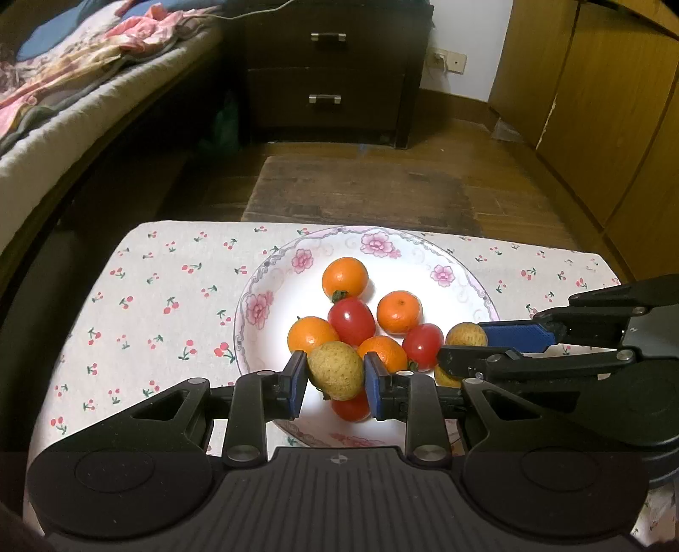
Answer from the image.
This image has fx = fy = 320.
Operator: How far away does the white flowered plate @ (x=259, y=297) sit from the point where this was shot?
A) 21.9 centimeters
B) 13.7 centimeters
Robot: A) 21.9 centimeters
Operator: Guess how far the dark nightstand @ (x=327, y=72) is from the lens.
A) 109.0 centimeters
B) 74.5 centimeters
Robot: B) 74.5 centimeters
Operator: Need depth of pixel (x=161, y=90) from the camera.
A) 5.2 centimeters
B) 41.4 centimeters
C) 20.7 centimeters
D) 10.4 centimeters
Robot: B) 41.4 centimeters
Operator: Roughly how far is pixel (x=347, y=425) from the worn wooden bench @ (x=361, y=191) in the actual scene?
A) 27.4 centimeters
B) 58.9 centimeters
Robot: A) 27.4 centimeters
Operator: how far is the cherry-print cloth @ (x=161, y=297) from the white flowered plate @ (x=259, y=297) in real life
A) 23.5 centimeters
B) 15.1 centimeters
C) 9.7 centimeters
D) 6.2 centimeters
Robot: C) 9.7 centimeters
Operator: What distance is the worn wooden bench @ (x=361, y=191) from the camera at?
A) 76.1 centimeters
B) 17.8 centimeters
C) 157.3 centimeters
D) 36.9 centimeters
Robot: D) 36.9 centimeters
